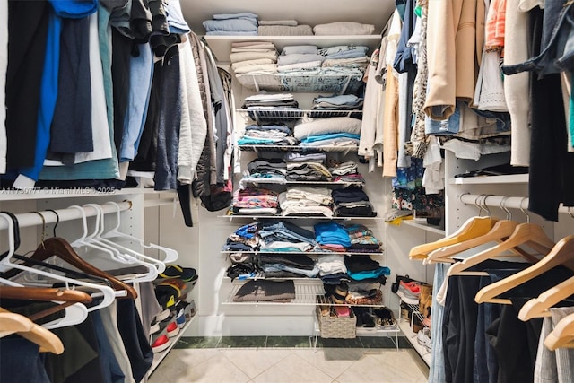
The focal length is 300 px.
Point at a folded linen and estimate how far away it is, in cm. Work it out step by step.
Pixel: (327, 126)
Opposite edges: (294, 130), (360, 123)
Size in the image = sqrt((360 - 294)**2 + (130 - 123)**2) = 66 px
Real size ~ 36.7 cm
Depth = focal length * real size / size in the image = 300 * 36.7 / 66 = 166.8 cm
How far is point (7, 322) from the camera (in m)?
0.570
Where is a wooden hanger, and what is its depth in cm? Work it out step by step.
Pixel: (78, 263)
Opposite edges: (40, 244), (136, 293)
Size in the image = sqrt((136 - 40)**2 + (293 - 244)**2) = 108 px
Real size ~ 30.6 cm
Depth = focal length * real size / size in the image = 300 * 30.6 / 108 = 85.0 cm
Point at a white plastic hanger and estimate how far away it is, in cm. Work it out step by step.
Pixel: (110, 251)
Opposite edges: (70, 207), (153, 280)
Size in the image = sqrt((153 - 70)**2 + (280 - 207)**2) = 111 px
Real size ~ 34.3 cm
Depth = focal length * real size / size in the image = 300 * 34.3 / 111 = 92.7 cm
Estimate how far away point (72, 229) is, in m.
1.101
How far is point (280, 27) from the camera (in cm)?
164.0
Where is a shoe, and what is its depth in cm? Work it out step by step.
Pixel: (178, 273)
Opposite edges: (160, 273), (195, 274)
Size in the image = sqrt((195 - 160)**2 + (274 - 273)**2) = 35 px
Real size ~ 20.0 cm
Depth = focal length * real size / size in the image = 300 * 20.0 / 35 = 171.4 cm
